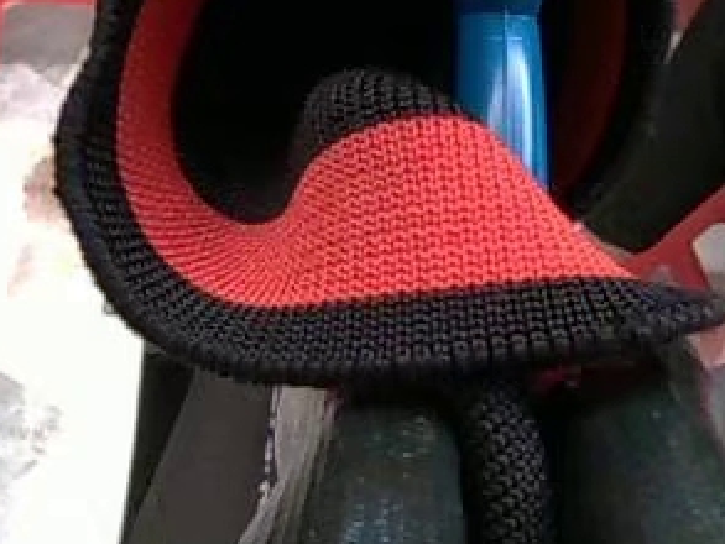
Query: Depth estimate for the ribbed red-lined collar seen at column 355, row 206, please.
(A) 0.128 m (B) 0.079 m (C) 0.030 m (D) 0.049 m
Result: (B)
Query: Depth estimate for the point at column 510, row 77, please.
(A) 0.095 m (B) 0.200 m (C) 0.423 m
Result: (A)
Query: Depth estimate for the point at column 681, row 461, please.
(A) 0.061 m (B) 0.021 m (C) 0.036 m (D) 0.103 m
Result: (A)
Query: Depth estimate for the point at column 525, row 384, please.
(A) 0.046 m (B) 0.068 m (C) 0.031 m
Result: (B)
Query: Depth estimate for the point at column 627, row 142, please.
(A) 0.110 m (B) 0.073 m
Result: (A)
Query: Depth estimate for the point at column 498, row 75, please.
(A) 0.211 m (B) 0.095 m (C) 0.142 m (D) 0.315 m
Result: (B)
